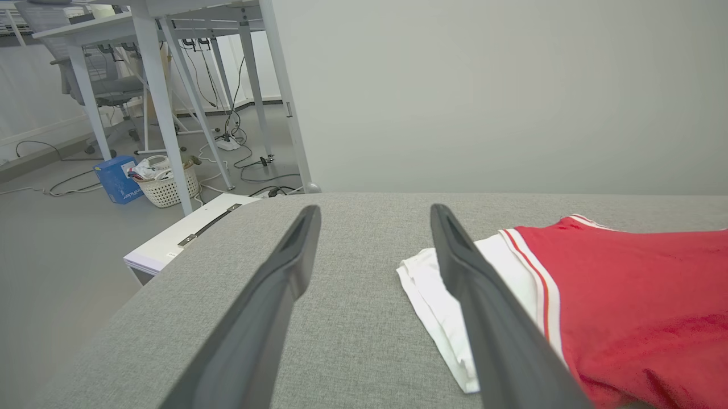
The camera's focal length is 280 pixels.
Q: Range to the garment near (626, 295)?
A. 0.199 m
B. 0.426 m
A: A
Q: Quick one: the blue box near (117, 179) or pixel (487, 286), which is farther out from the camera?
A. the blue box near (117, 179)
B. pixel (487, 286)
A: A
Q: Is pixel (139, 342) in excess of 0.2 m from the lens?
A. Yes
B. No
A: A
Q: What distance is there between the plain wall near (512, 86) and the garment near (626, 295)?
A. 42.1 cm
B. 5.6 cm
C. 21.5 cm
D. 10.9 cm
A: A
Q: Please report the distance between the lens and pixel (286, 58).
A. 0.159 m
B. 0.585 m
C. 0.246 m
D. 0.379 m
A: B
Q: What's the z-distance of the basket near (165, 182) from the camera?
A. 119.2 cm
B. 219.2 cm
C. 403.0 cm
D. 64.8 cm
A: A
